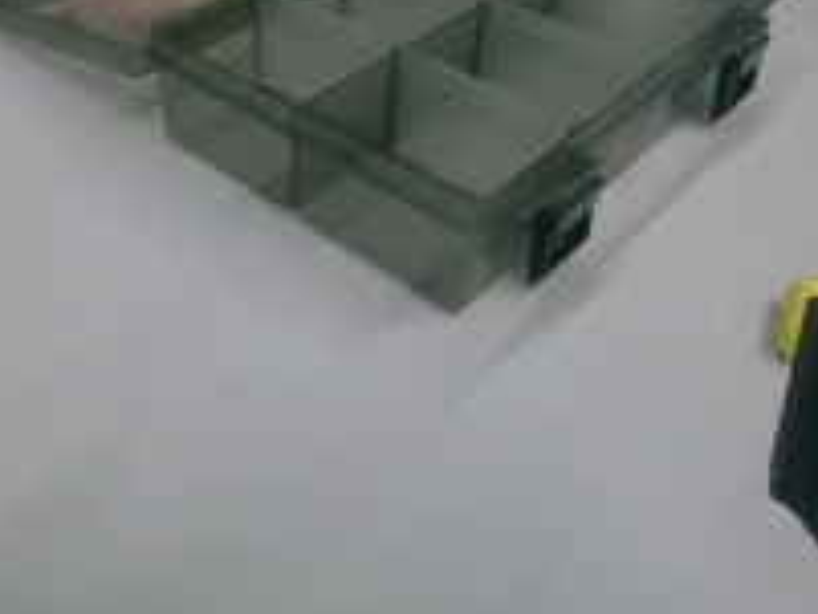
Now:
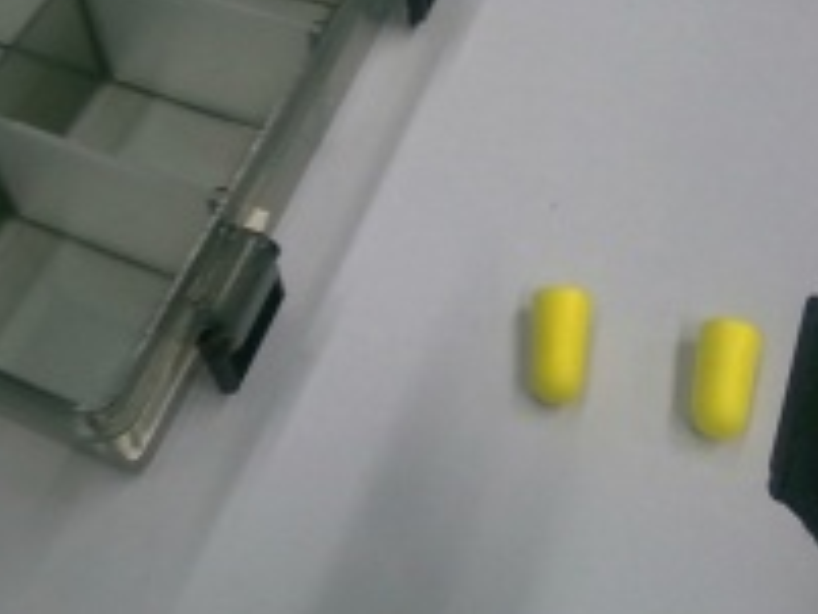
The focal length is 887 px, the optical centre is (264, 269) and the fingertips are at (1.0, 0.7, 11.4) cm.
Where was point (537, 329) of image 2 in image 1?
[784, 314]
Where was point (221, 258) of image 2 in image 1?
[568, 167]
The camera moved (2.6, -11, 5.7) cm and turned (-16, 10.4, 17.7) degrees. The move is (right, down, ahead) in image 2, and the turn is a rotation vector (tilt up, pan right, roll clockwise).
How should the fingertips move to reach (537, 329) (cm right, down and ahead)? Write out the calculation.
Match in image 1: (784, 314)
Lens distortion: small
Corrected for the turn = (784, 314) rotated by (16, -10.4, -17.7) degrees = (559, -60)
Disparity in y = -60 − 329 = -389 px
Pixels from centre = -60 − 269 = -329 px
Depth = (focal length × move down − pixels from centre × move ahead) / disparity = (887 × (-11) − (-329) × 5.7) / (-389) = (-9757 − (-1875.3)) / (-389) = -7881.7 / (-389) = 20.3 cm
Right of the camera = (x − centre x) × depth / focal length = (537 − 264) × 20.3 / 887 = 6.2 cm
Down from the camera = (y − centre y) × depth / focal length = (329 − 269) × 20.3 / 887 = 1.4 cm
From the fingertips = (right, down, depth) − fingertips = (6.2, 1.4, 20.3) − (1.0, 0.7, 11.4) = (5.2, 0.7, 8.9) cm
Is that point where the fingertips would close? no
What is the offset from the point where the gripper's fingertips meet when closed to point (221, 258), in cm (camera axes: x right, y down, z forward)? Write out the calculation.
Match in image 1: (568, 167)
Lens distortion: small
Corrected for the turn = (568, 167) rotated by (16, -10.4, -17.7) degrees = (331, -156)
Disparity in y = -156 − 258 = -414 px
Pixels from centre = -156 − 269 = -425 px
Depth = (focal length × move down − pixels from centre × move ahead) / disparity = (887 × (-11) − (-425) × 5.7) / (-414) = (-9757 − (-2422.5)) / (-414) = -7334.5 / (-414) = 17.7 cm
Right of the camera = (x − centre x) × depth / focal length = (221 − 264) × 17.7 / 887 = -0.9 cm
Down from the camera = (y − centre y) × depth / focal length = (258 − 269) × 17.7 / 887 = -0.2 cm
From the fingertips = (right, down, depth) − fingertips = (-0.9, -0.2, 17.7) − (1.0, 0.7, 11.4) = (-1.9, -0.9, 6.3) cm
Is that point where the fingertips would close? no
